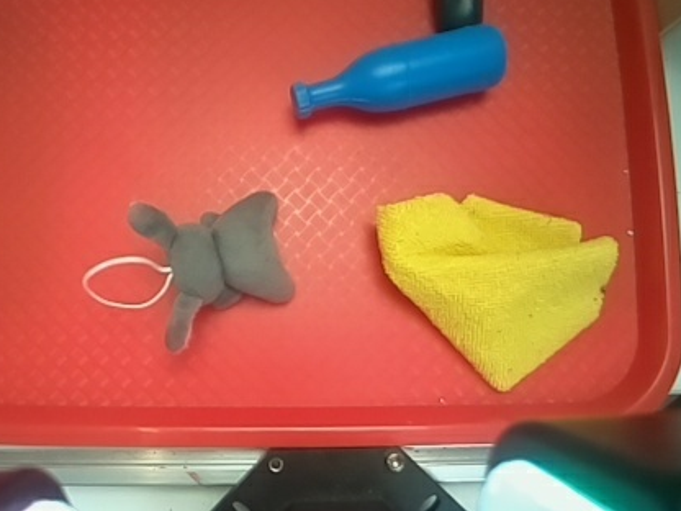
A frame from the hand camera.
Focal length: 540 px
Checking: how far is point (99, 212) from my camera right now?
Around 28.3 centimetres.
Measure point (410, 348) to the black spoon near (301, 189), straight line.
This image doesn't seem to have a black spoon in it.
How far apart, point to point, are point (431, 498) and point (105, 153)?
Around 24.9 centimetres.
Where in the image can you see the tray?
(41, 41)
